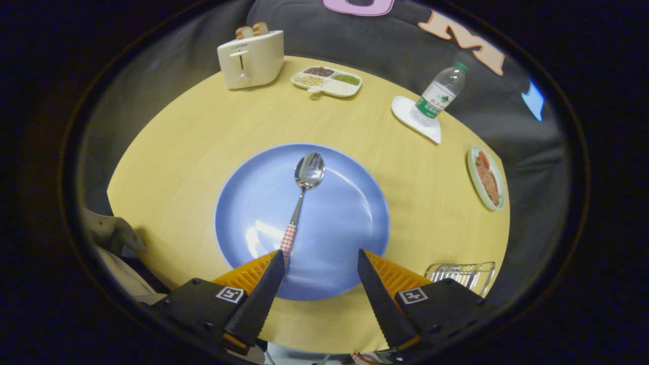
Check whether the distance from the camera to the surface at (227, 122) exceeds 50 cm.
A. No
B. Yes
A. No
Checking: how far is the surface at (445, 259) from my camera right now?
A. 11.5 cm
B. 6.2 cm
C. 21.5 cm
C. 21.5 cm
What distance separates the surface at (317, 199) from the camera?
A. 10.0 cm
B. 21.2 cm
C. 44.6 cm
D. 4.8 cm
B. 21.2 cm
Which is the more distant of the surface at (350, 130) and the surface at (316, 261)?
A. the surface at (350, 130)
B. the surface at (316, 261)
A. the surface at (350, 130)
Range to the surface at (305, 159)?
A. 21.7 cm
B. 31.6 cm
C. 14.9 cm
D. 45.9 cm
A. 21.7 cm
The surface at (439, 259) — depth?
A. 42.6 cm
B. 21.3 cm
B. 21.3 cm
